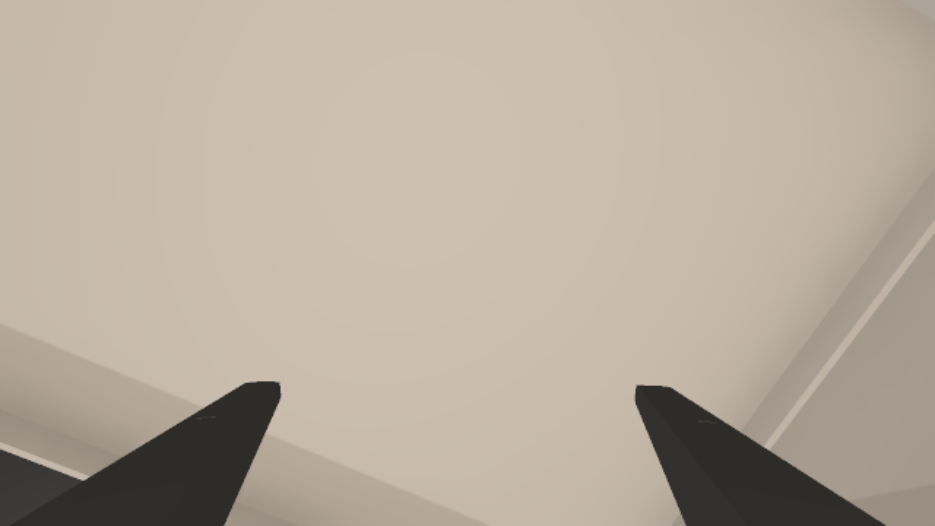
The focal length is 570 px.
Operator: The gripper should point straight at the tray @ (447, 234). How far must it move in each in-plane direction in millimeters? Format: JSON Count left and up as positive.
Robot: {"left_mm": 3, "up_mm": 17}
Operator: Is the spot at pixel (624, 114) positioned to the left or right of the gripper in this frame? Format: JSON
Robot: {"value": "right"}
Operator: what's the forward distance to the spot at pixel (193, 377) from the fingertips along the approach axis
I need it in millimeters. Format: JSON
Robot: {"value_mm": 57}
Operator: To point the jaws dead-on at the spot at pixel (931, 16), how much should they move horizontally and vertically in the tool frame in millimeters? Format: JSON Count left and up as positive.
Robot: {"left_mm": -122, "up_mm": 74}
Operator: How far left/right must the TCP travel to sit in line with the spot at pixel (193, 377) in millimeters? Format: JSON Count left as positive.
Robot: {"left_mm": 82}
